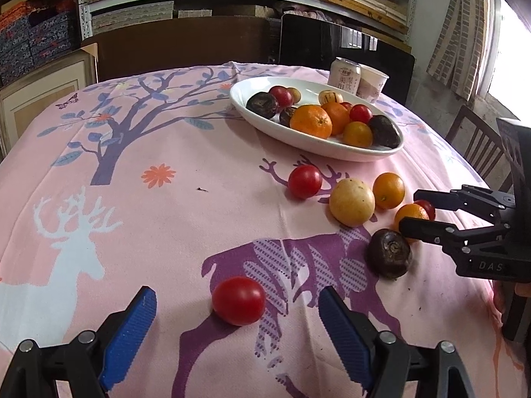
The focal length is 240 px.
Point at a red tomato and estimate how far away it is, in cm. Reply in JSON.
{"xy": [238, 299], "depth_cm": 11.8}
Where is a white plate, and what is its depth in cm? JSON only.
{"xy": [330, 148], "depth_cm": 20.7}
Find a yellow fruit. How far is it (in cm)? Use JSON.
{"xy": [351, 201], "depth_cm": 16.7}
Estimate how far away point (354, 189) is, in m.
0.168
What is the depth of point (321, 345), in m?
0.125
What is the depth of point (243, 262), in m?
0.160
